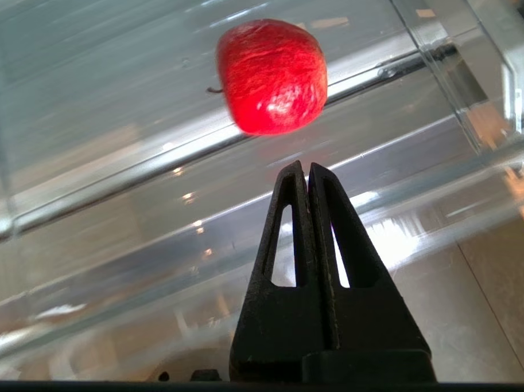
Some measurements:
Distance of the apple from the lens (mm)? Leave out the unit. 231
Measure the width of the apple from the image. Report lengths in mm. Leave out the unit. 74
